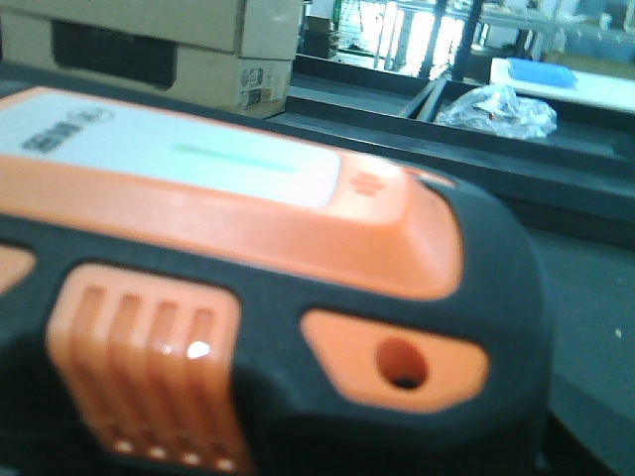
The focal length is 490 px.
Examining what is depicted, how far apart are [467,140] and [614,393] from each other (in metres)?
0.577

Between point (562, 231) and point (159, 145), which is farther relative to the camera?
point (562, 231)

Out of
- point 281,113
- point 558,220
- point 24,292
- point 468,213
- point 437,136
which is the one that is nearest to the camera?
point 24,292

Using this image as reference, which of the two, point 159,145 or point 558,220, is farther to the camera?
point 558,220

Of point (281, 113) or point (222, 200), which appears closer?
point (222, 200)

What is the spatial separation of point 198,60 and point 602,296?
66.8 centimetres

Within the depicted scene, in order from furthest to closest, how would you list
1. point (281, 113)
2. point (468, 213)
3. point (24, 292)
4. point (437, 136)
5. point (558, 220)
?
point (281, 113) → point (437, 136) → point (558, 220) → point (468, 213) → point (24, 292)

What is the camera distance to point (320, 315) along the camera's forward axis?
56 millimetres

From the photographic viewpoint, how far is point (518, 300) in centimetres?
6.0

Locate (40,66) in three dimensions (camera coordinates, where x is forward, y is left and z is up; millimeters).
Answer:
(883, 480, 275)

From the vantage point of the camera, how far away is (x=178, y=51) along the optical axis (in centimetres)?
80.8

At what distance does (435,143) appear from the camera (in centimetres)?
95.4

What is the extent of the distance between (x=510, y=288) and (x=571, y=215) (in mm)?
722

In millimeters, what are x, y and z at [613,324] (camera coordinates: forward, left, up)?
(545, -328, -112)

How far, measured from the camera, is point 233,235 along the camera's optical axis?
6.1cm

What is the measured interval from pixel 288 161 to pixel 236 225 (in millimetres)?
21

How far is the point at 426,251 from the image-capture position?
64mm

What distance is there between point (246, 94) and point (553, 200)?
1.710 ft

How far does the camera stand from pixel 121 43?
83.2 cm

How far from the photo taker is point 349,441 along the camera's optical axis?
1.95 inches

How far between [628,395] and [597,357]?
0.156ft

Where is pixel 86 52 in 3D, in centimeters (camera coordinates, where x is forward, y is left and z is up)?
(85.8, 38.7, 29.3)

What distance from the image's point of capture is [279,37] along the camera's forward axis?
0.930 m
